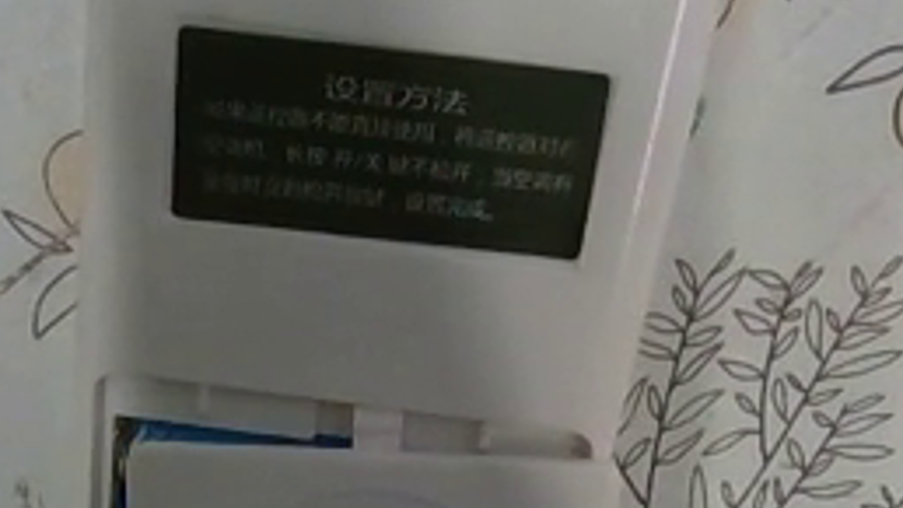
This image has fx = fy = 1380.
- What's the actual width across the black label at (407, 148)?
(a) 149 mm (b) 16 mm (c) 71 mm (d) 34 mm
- (b) 16 mm
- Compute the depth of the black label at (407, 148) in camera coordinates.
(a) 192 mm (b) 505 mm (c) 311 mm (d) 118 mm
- (d) 118 mm
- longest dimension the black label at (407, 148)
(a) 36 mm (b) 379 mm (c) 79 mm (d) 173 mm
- (a) 36 mm
